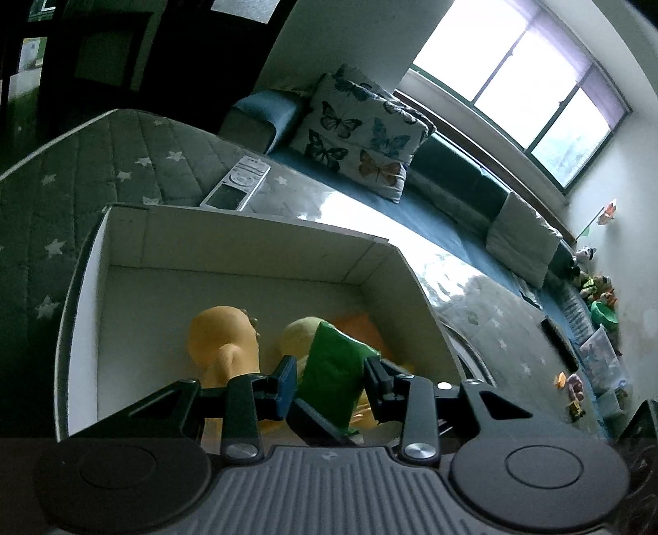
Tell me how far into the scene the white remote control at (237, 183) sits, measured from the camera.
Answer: That's 36.2cm.
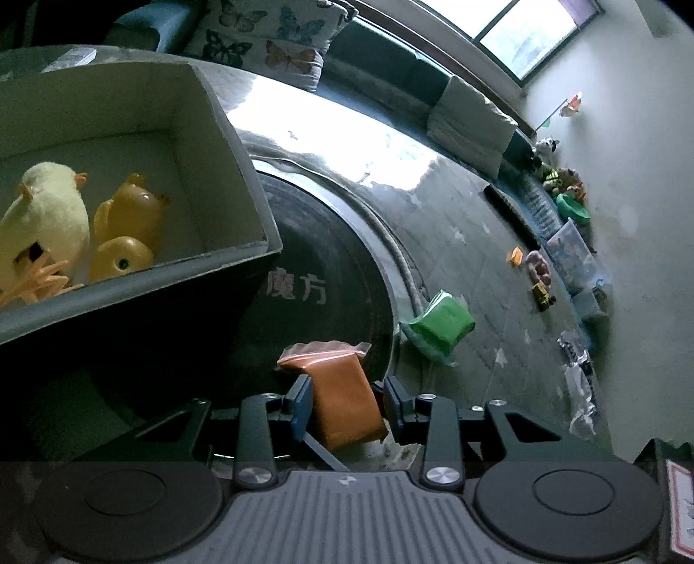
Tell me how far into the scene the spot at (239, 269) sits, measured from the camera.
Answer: That's 12.7cm.
